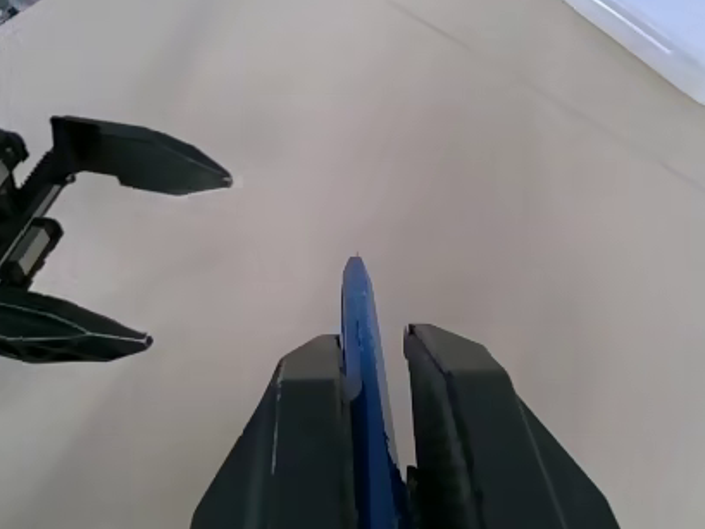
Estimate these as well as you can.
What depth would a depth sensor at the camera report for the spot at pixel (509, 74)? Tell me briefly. Roughly 357 mm from the viewpoint.
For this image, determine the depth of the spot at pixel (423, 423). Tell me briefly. Roughly 78 mm.
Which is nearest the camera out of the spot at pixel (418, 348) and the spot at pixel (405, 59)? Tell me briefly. The spot at pixel (418, 348), it seems.
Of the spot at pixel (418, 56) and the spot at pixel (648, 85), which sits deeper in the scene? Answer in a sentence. The spot at pixel (418, 56), it's more distant.
